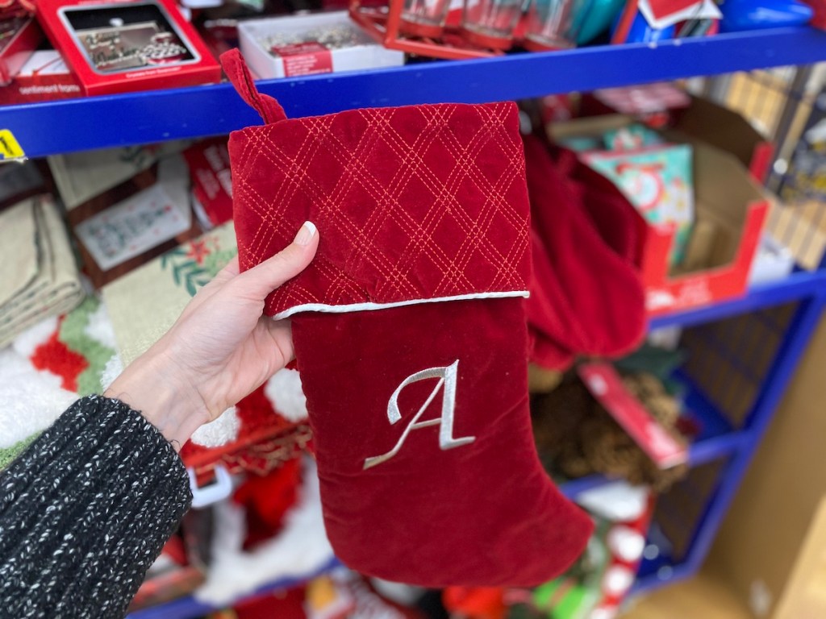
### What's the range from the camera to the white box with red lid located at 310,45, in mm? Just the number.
836

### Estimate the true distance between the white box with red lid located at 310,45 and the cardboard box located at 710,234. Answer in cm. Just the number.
58.9

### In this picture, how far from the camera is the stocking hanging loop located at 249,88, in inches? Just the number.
27.9

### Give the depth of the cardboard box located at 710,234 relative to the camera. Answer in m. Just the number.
1.181

